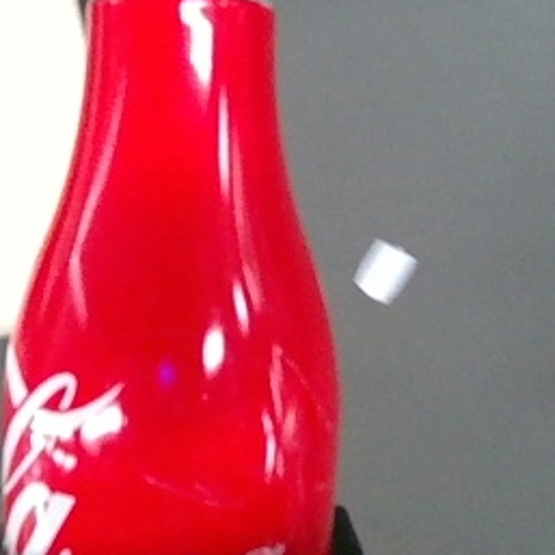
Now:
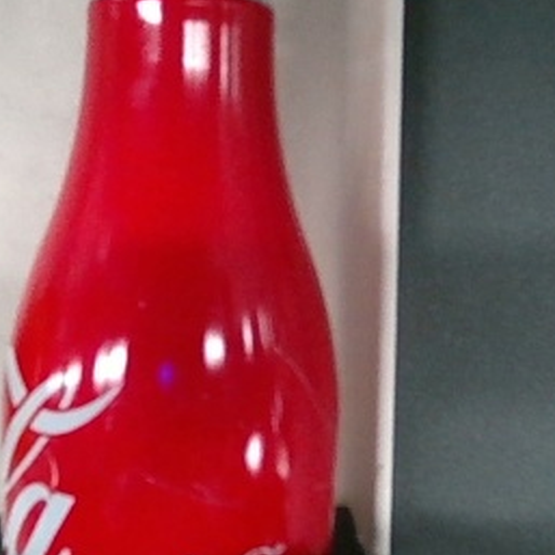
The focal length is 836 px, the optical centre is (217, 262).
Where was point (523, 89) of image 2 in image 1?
out of view
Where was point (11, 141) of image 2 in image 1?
out of view
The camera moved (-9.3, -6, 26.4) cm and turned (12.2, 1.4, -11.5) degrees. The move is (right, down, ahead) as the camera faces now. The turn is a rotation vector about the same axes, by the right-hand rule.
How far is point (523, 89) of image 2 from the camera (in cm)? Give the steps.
In image 1: out of view, so can't triangulate
Estimated depth: about 16.5 cm
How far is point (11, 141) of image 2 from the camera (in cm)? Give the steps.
In image 1: out of view, so can't triangulate
Estimated depth: about 16.8 cm
